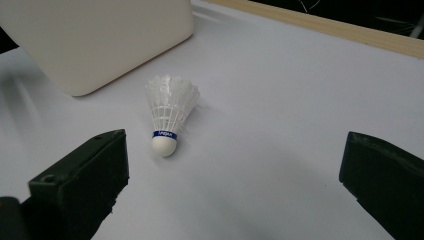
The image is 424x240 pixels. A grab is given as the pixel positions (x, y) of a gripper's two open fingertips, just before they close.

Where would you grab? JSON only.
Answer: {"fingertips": [[142, 104], [205, 95]]}

